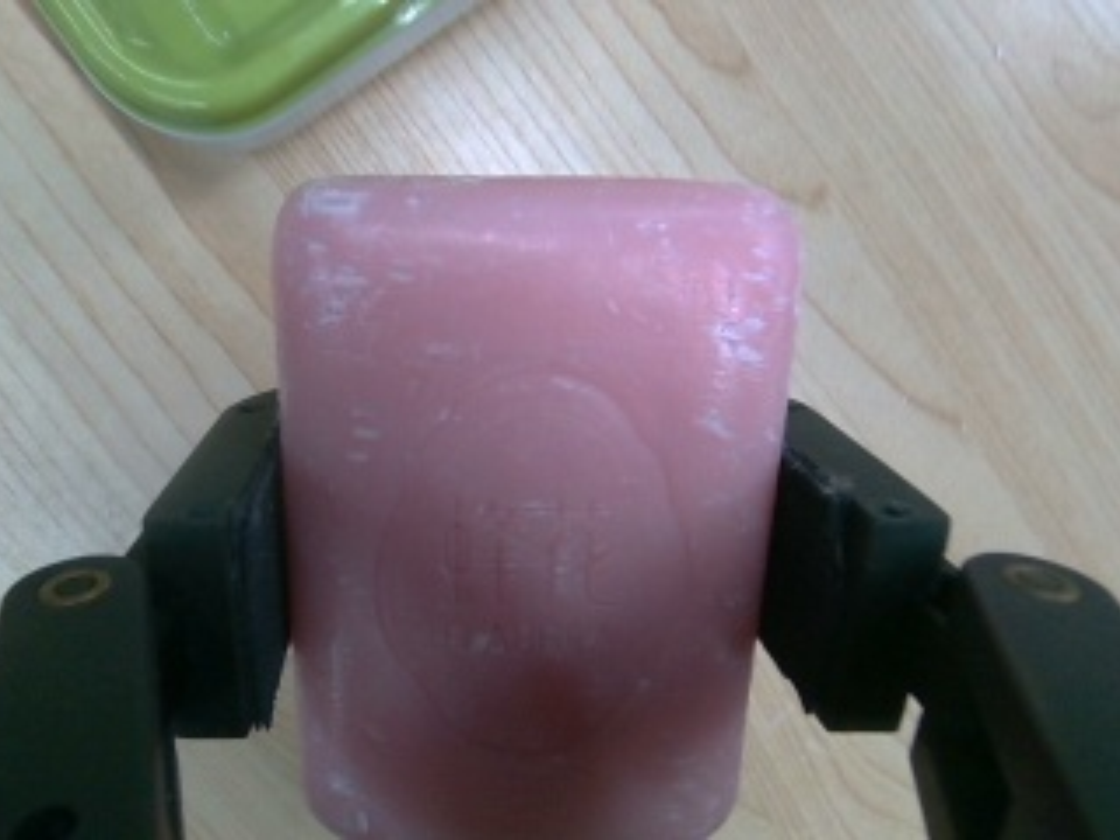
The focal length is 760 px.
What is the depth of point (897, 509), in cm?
7.2
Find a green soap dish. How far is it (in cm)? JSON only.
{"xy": [225, 71], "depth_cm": 11.5}
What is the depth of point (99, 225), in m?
0.151
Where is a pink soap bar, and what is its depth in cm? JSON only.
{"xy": [537, 323], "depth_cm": 6.9}
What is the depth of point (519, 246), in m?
0.068
